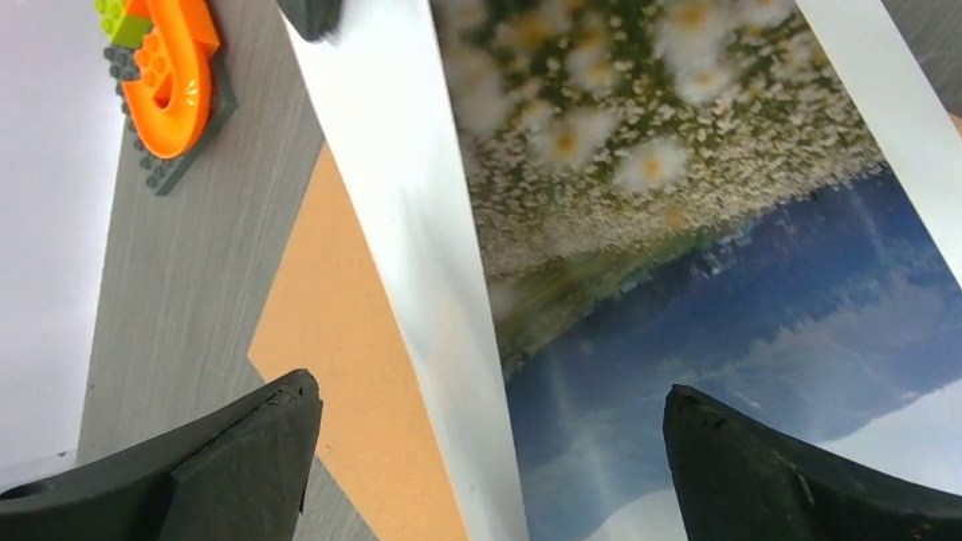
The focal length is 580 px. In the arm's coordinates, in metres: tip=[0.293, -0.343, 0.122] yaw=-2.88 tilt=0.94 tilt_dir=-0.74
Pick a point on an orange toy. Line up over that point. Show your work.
Orange toy: pixel (169, 94)
Spot straight below the gripper: (644, 344)
Offset right in the image ≈ -0.333 m
Offset up in the image ≈ 0.143 m
Image right, in the arm's axes = (cos(yaw), sin(yaw)) = (cos(-2.88), sin(-2.88)) = (-0.966, -0.259)
Image up, in the arm's axes = (-sin(yaw), cos(yaw)) = (0.259, -0.966)
Move = offset right * image right + offset up * image up = -0.333 * (-0.966, -0.259) + 0.143 * (0.259, -0.966) = (0.359, -0.052) m
Target = tip + move = (0.293, -0.343) + (0.359, -0.052) = (0.652, -0.395) m
Distance to move = sqrt(0.359^2 + (-0.052)^2) = 0.363 m
Already lined up (within 0.02 m)? 0.363 >= 0.02, so no
